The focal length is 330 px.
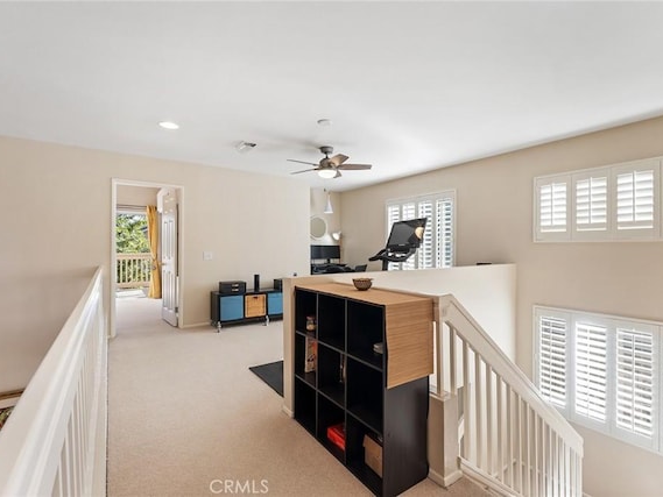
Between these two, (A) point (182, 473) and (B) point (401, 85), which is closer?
(A) point (182, 473)

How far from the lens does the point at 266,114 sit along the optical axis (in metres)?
3.30

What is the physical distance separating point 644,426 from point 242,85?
5.22 m

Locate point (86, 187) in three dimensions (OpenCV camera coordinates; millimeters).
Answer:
(-3160, -784, 4390)

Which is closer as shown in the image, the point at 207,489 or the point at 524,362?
the point at 207,489

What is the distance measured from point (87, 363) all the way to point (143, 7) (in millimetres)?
1940

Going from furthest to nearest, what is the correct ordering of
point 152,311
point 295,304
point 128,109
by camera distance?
point 152,311 > point 128,109 > point 295,304

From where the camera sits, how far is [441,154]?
4.69 metres

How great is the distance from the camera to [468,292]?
12.8ft

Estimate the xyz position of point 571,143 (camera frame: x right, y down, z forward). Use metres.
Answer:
(2.99, -1.30, 4.00)

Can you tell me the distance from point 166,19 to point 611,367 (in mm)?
5217

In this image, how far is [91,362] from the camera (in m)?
2.00

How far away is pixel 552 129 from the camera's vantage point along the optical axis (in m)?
3.69

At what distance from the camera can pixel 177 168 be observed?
5.01m

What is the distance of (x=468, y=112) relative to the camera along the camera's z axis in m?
3.23

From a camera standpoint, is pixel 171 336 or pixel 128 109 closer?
pixel 128 109

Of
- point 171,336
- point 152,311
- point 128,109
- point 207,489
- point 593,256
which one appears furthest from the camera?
point 152,311

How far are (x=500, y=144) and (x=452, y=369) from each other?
3439 mm

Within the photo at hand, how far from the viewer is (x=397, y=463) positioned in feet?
6.04

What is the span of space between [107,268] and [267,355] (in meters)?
2.49

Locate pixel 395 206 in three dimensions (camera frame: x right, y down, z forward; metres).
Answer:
(1.28, -0.83, 6.51)

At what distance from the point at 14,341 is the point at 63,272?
0.89m

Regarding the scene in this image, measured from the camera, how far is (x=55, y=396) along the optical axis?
2.53ft
